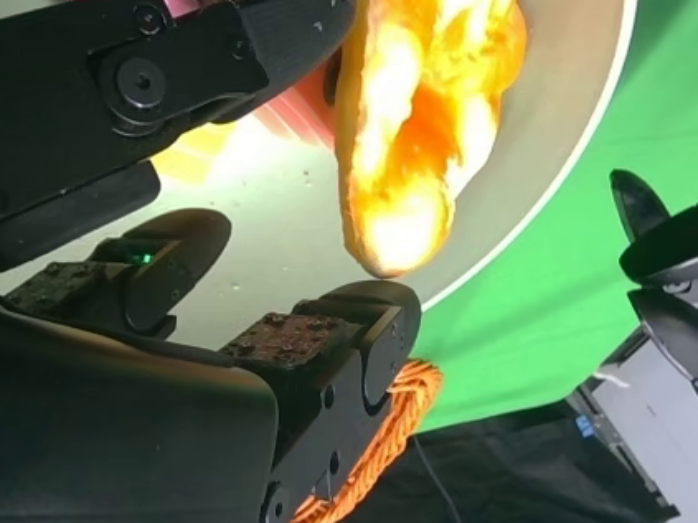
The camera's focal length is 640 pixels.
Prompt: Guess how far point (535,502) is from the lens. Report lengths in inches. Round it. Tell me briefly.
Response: In camera coordinates, point (535,502) has a depth of 39 inches.

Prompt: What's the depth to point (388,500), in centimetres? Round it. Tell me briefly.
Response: Relative to the camera, point (388,500) sits at a depth of 93 centimetres.

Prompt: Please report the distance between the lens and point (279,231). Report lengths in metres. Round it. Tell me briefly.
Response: Point (279,231) has a depth from the camera of 0.26 metres.

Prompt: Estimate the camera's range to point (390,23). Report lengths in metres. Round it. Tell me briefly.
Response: In camera coordinates, point (390,23) has a depth of 0.14 metres.

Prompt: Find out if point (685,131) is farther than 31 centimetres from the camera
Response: yes

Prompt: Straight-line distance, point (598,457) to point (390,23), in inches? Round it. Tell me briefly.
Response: The distance separating point (598,457) and point (390,23) is roughly 43 inches.

